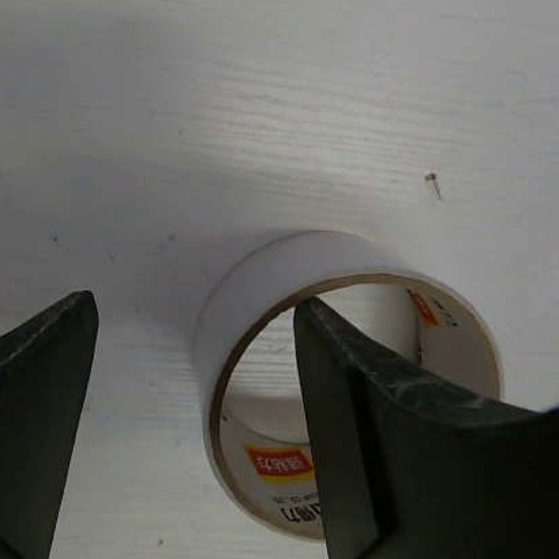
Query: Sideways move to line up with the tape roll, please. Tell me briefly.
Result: Roughly 1 inch right for the tape roll.
